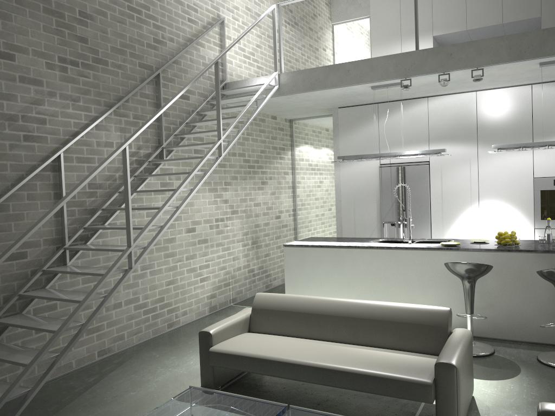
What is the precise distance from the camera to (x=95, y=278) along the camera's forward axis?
4984mm

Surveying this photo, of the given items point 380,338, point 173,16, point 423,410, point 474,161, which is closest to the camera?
point 423,410

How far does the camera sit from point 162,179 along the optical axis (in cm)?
590

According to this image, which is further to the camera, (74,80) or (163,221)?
(163,221)

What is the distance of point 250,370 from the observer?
3779 mm

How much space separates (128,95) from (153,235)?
5.36ft

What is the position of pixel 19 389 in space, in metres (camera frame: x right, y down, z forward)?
(-1.83, 1.28, 3.40)

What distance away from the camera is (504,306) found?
5082 mm

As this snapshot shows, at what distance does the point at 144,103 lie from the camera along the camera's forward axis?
5.64 metres

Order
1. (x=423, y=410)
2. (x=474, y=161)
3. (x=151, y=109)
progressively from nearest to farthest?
(x=423, y=410) → (x=151, y=109) → (x=474, y=161)

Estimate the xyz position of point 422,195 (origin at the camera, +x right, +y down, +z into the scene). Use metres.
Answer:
(2.18, -0.19, 7.24)

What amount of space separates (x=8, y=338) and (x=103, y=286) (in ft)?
3.53

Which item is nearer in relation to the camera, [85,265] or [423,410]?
[423,410]

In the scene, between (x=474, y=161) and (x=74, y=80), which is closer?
(x=74, y=80)

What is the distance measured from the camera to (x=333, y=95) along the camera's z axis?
22.4 ft

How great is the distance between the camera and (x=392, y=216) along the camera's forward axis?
7475 mm

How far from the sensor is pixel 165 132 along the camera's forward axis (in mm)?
5958

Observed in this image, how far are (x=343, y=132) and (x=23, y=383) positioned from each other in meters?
5.61

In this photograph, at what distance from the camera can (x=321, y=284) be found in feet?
19.9

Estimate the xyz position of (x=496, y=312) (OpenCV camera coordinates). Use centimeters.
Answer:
(234, 112, 512)

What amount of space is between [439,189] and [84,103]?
4991mm

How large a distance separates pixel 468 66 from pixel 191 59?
3480 mm

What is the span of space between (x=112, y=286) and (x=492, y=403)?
3793mm
